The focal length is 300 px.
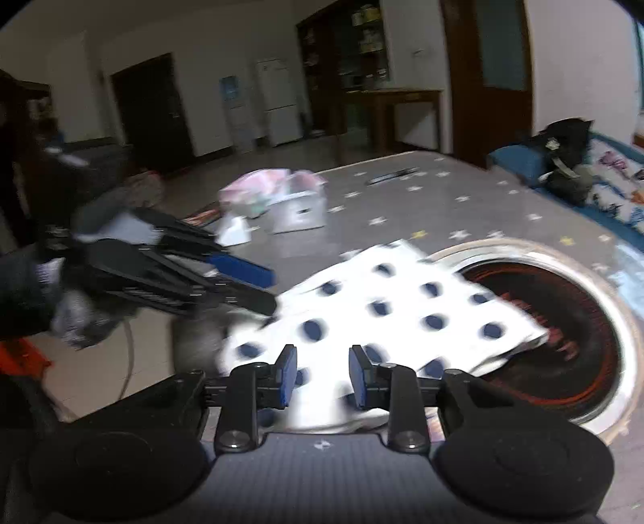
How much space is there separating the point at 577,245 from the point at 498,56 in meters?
2.536

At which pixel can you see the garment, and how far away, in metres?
(387, 314), 0.255 metres

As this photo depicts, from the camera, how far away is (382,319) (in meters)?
0.250

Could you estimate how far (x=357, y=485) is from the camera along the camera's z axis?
0.043 meters

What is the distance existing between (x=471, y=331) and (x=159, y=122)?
5.143 metres

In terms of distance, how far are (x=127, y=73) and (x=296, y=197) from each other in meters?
5.046

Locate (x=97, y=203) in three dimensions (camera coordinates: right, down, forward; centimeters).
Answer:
(-16.3, -5.4, 16.6)

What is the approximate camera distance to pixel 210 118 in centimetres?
408.5

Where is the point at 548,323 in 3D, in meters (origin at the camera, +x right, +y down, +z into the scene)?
(0.245, 0.048, 0.252)

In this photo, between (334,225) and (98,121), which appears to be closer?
(334,225)

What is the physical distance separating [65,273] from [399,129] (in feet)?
11.271

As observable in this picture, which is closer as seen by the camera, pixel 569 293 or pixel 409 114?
pixel 569 293

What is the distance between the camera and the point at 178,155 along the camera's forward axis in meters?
4.190

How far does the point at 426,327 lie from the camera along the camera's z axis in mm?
239

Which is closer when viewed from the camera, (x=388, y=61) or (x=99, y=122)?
(x=388, y=61)

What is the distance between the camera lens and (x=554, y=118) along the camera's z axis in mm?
1369

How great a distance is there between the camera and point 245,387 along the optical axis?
0.267 feet

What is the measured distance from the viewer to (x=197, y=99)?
3.833 metres
